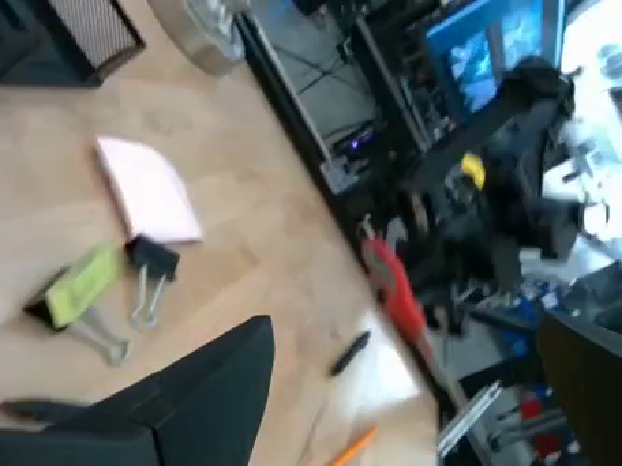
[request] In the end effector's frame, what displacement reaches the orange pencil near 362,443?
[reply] left: 1.3 cm, down: 27.2 cm, forward: 24.6 cm
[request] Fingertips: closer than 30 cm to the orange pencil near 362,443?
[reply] no
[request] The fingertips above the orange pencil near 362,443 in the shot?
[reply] yes
